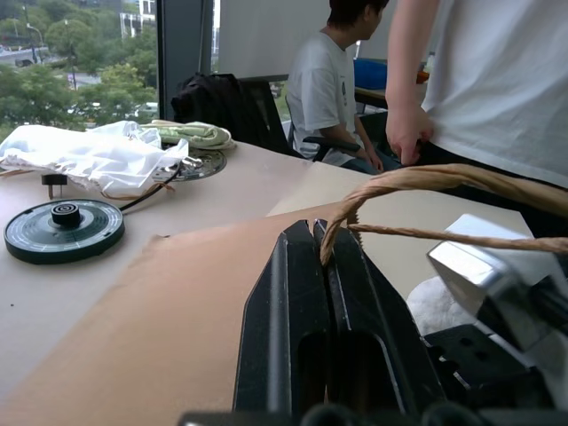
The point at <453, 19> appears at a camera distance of 66.1 cm.
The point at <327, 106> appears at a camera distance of 105.2 cm.
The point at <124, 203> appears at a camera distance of 46.2 cm.
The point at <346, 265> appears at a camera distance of 6.8 cm.
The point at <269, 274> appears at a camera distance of 7.0 cm.
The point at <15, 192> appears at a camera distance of 45.1 cm.
